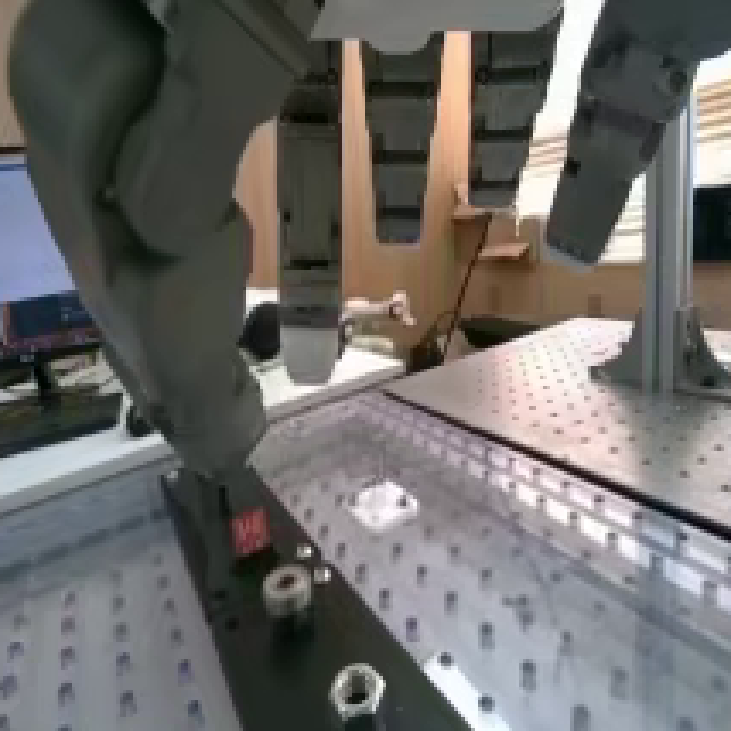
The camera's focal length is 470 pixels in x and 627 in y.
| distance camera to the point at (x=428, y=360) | 3349 millimeters |
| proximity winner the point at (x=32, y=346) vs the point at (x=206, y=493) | The point at (x=206, y=493) |
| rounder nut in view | Yep |
